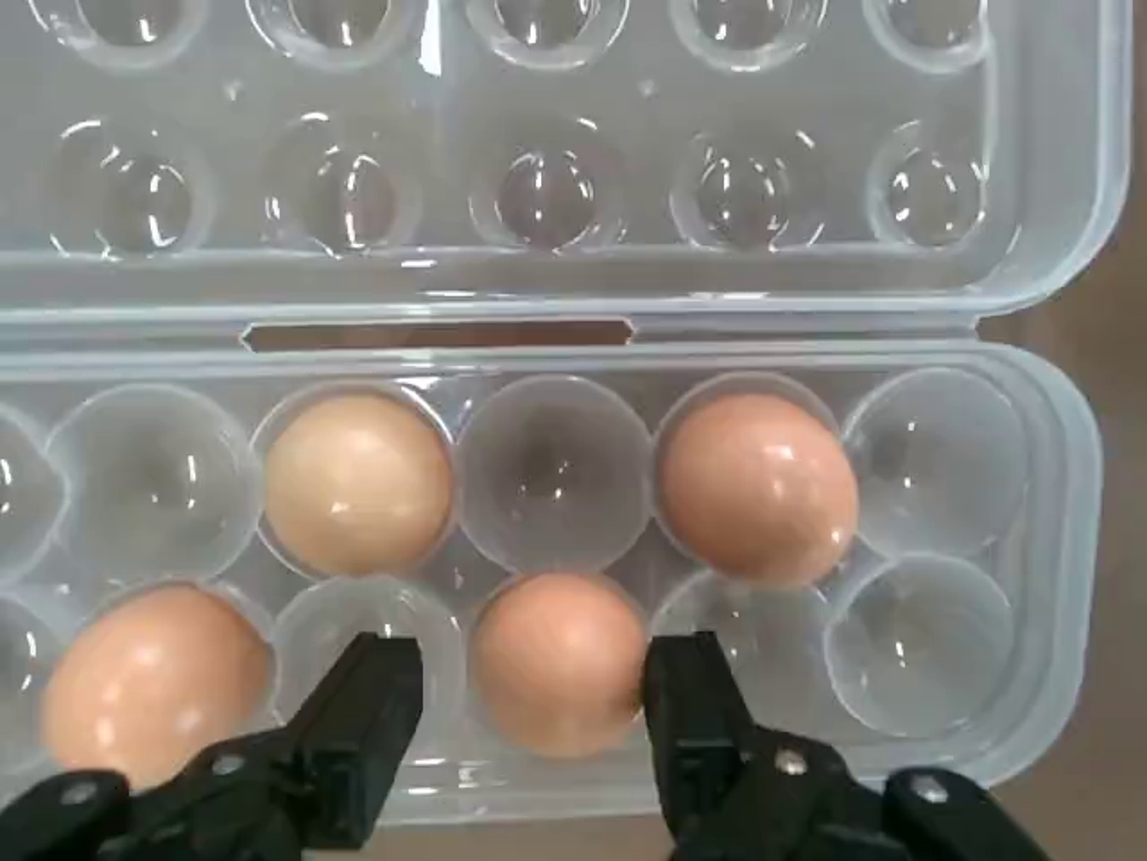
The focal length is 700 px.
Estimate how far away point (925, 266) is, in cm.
16.6
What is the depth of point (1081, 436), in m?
0.159
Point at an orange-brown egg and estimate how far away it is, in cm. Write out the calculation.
Location: (755, 476)
Edge pixels: (659, 454), (855, 520)
Size in pixels = √((855 − 659)² + (520 − 454)²) = 207 px
True size ≈ 4.6 cm
Distance from the camera = focal length × true size / size in pixels = 700 × 4.6 / 207 = 15.6 cm
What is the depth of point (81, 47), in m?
0.156
